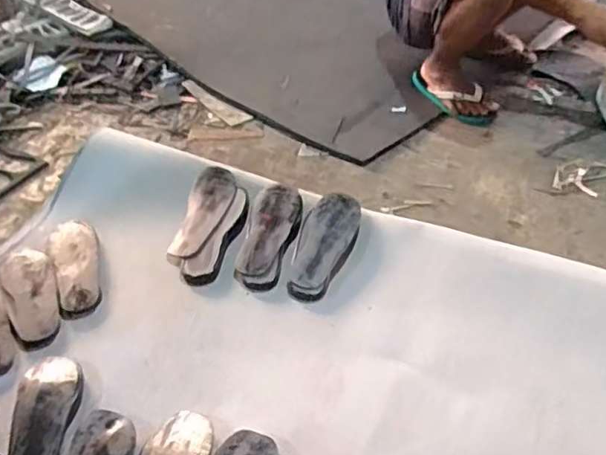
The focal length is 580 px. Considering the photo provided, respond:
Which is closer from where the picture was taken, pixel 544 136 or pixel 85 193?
pixel 85 193

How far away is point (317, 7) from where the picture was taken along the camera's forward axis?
176.1 cm

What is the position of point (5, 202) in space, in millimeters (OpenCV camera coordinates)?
(-670, -55, 1261)

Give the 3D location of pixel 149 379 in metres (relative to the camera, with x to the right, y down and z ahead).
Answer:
(-0.247, 0.243, 0.907)

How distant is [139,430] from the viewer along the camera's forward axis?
830mm

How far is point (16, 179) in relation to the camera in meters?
1.321

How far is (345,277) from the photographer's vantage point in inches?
42.20

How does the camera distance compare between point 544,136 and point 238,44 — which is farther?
point 238,44

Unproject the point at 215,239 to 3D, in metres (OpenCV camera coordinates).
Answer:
(-0.174, 0.023, 1.127)

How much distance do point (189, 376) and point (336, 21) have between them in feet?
3.872

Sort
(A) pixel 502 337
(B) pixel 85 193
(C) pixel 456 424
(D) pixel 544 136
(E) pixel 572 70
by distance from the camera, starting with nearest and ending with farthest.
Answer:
1. (C) pixel 456 424
2. (A) pixel 502 337
3. (B) pixel 85 193
4. (D) pixel 544 136
5. (E) pixel 572 70

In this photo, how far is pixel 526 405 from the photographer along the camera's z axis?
90.0 centimetres

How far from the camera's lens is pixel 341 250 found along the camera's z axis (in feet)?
3.616

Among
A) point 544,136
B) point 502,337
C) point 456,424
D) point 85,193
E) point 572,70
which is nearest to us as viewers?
point 456,424

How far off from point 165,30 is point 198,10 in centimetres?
14.5

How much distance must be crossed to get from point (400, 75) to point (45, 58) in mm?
1008

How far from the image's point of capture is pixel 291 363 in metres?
0.936

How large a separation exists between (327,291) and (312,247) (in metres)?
0.095

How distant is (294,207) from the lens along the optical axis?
117.7 centimetres

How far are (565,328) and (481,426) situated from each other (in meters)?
0.248

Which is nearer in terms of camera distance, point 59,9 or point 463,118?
point 463,118

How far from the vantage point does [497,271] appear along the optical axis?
3.467 feet

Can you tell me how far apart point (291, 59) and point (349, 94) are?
22.5 centimetres
